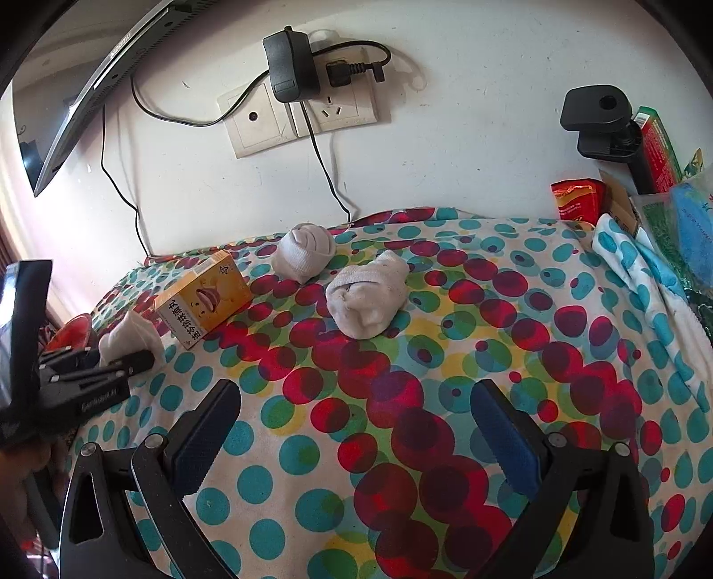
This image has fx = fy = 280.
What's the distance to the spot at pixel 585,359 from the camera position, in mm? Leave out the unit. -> 124
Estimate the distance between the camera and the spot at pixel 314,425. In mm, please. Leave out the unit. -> 145
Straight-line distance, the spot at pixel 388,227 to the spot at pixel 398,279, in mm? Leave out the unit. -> 121
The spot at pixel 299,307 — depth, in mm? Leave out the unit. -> 226
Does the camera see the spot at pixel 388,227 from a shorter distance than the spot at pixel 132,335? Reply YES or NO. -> NO
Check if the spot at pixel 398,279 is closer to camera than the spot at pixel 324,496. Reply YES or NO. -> NO
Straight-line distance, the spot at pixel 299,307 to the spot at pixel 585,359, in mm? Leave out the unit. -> 219
